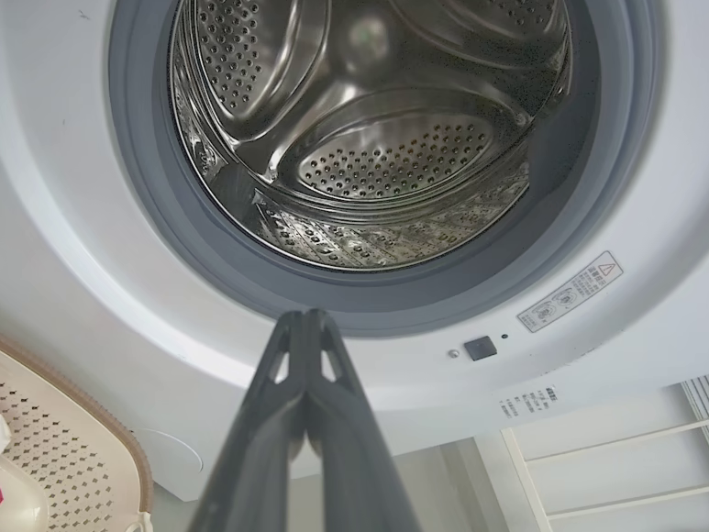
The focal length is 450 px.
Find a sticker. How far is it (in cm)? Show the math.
Pixel: (598, 274)
Edge pixels: (525, 327), (615, 261)
Apparent size = √((615 - 525)² + (327 - 261)²) = 112 px
Real size ≈ 8.2 cm
Distance = focal length · real size / apparent size = 450 · 8.2 / 112 = 32.9 cm
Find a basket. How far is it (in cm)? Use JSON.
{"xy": [72, 473], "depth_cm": 47.5}
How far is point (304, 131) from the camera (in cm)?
69.0
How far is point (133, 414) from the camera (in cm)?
49.4
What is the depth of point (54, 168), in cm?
33.8
